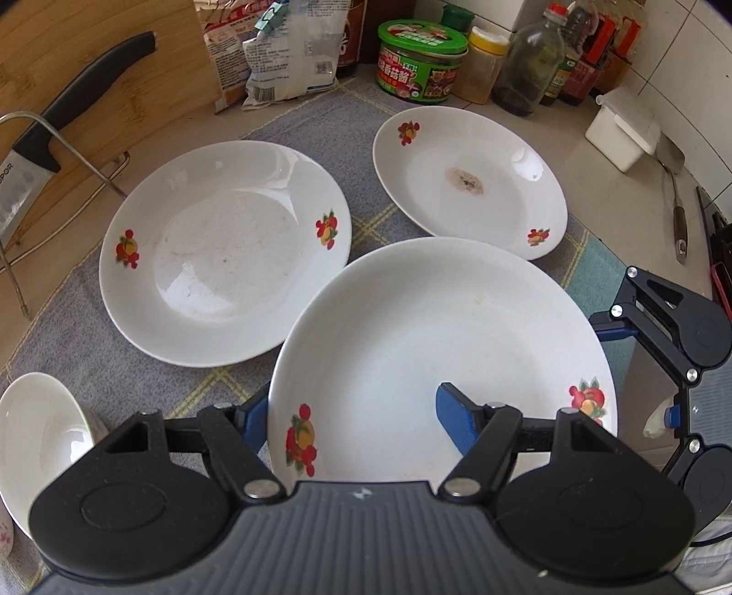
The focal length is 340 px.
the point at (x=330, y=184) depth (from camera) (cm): 23.6
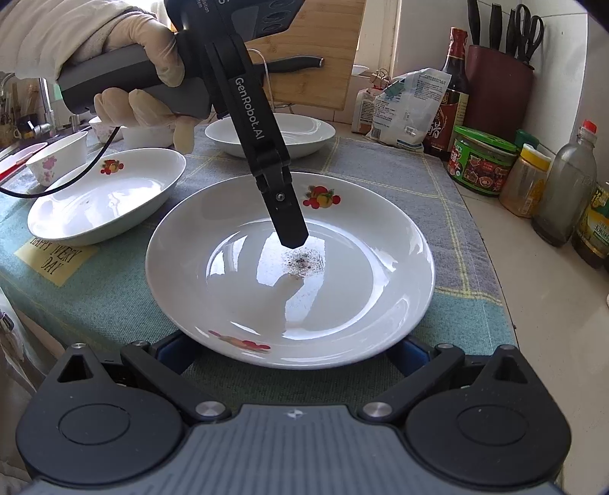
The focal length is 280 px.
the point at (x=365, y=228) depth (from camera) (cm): 20.4
